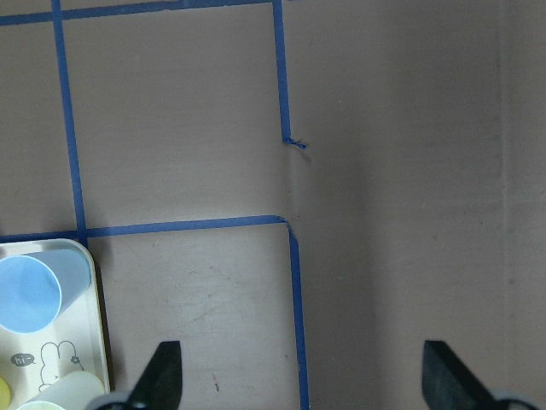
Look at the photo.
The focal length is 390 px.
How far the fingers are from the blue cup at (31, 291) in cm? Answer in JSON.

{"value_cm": 39.0}

